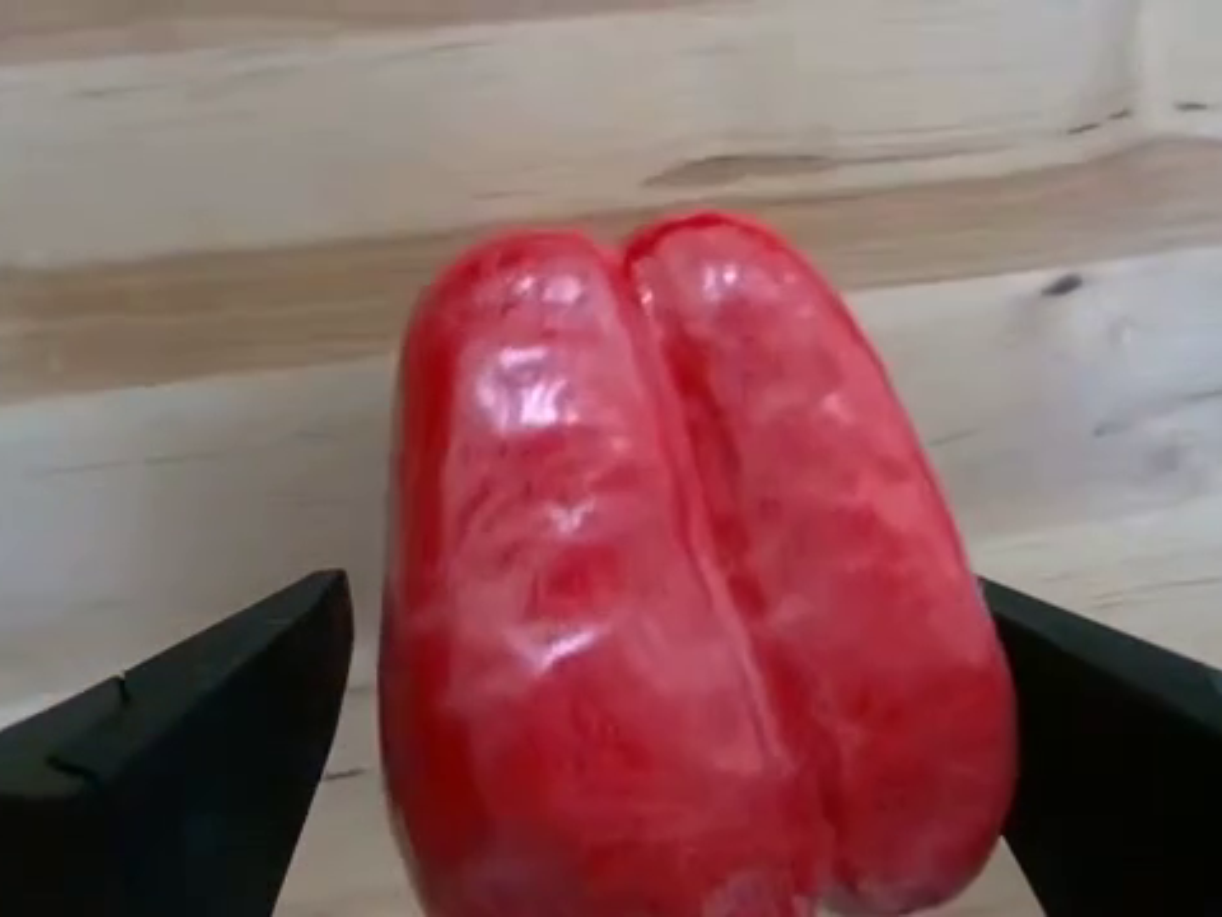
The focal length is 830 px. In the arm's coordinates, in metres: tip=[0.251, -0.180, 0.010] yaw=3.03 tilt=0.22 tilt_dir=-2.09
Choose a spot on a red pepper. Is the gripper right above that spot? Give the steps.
Red pepper: at (696, 683)
Where the gripper would land: (648, 597)
Gap right in the image ≈ -0.003 m
Gap up in the image ≈ 0.005 m (measured parallel to the ground, though from here the point appears below the landing spot)
Image right, in the arm's axes = (cos(yaw), sin(yaw)) = (cos(3.03), sin(3.03)) = (-0.994, 0.111)
Image up, in the arm's axes = (-sin(yaw), cos(yaw)) = (-0.111, -0.994)
Move = gap right × image right + gap up × image up = -0.003 × (-0.994, 0.111) + 0.005 × (-0.111, -0.994) = (0.002, -0.005) m
Goal = tip + move = (0.251, -0.180) + (0.002, -0.005) = (0.253, -0.185) m
Distance to move = √(0.002² + (-0.005)²) = 0.005 m
Lined up (within 0.02 m)? 0.005 < 0.02, so yes
